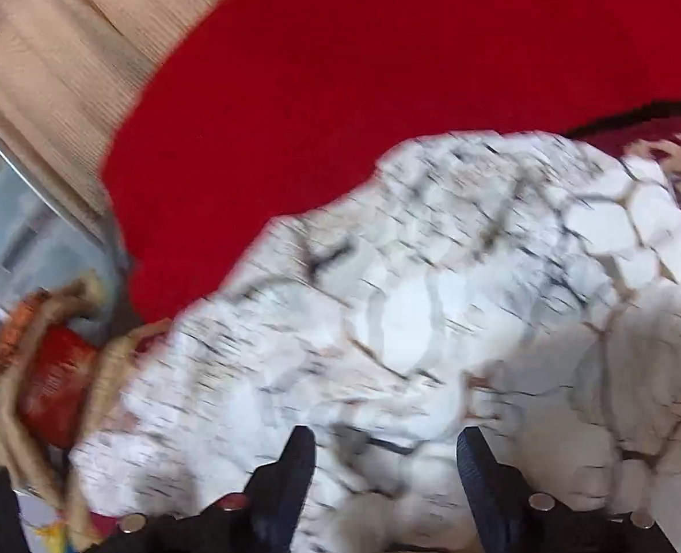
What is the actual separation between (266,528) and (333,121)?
0.443 meters

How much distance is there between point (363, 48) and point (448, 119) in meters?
0.158

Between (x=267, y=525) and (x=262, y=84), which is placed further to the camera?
(x=262, y=84)

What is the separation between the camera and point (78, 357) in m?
0.783

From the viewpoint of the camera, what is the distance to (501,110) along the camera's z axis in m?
0.309

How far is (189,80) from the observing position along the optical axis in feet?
1.809

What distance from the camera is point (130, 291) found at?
0.795 m

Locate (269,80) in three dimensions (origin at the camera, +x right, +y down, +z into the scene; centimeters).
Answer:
(-11.4, -30.1, 47.2)

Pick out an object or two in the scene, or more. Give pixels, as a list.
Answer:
- beige cushion [64, 44]

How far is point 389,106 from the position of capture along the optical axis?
38.1 cm

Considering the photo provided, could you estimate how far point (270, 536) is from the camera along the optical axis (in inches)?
2.52

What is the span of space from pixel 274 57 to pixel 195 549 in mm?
568

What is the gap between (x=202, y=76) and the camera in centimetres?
53.4

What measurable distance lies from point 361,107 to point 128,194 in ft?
2.050

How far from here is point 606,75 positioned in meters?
0.233

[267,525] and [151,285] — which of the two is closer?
[267,525]

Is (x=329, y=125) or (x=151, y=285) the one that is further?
(x=151, y=285)

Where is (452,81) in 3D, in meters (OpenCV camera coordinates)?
(0.113, -0.220, 0.333)
